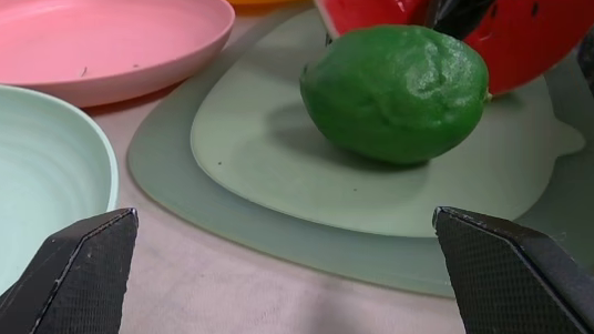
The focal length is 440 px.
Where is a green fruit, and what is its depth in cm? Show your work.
Position in the image: (396, 94)
Edge pixels: (315, 63), (478, 121)
Apparent span = √((478 − 315)² + (121 − 63)²) = 173 px
True span ≈ 6.4 cm
Distance = focal length × true span / apparent span = 440 × 6.4 / 173 = 16.3 cm
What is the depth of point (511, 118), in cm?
20.9
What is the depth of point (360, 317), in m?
0.129
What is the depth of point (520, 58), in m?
0.210
